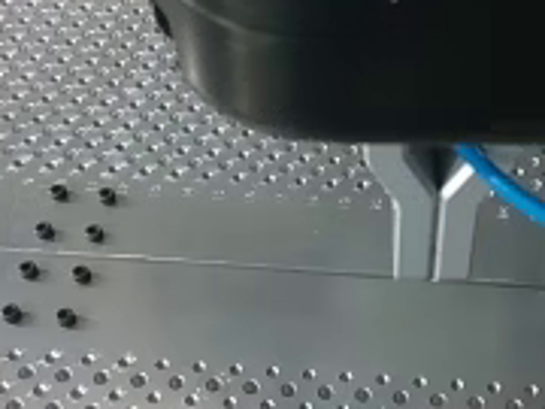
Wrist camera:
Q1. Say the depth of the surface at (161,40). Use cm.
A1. approx. 68.5 centimeters

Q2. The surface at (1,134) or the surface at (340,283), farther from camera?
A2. the surface at (1,134)

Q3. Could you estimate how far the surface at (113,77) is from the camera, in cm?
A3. approx. 66.1 centimeters

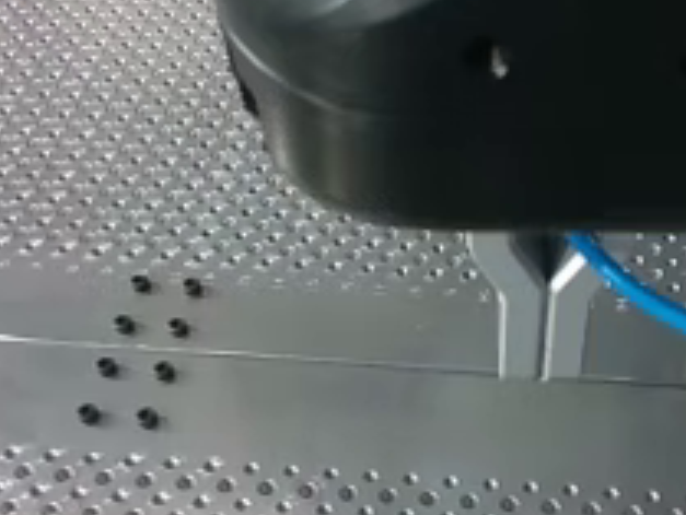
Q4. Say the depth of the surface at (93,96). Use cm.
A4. approx. 71.8 centimeters

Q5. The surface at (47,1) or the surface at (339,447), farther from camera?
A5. the surface at (47,1)

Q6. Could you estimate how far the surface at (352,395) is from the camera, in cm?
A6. approx. 52.9 centimeters

